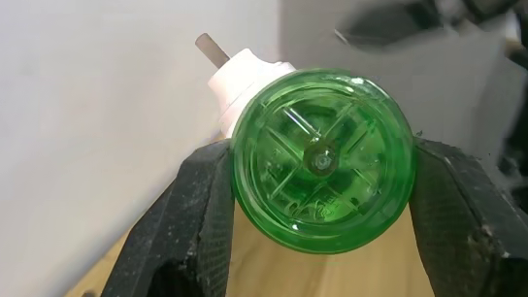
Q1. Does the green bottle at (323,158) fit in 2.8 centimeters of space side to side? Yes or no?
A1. no

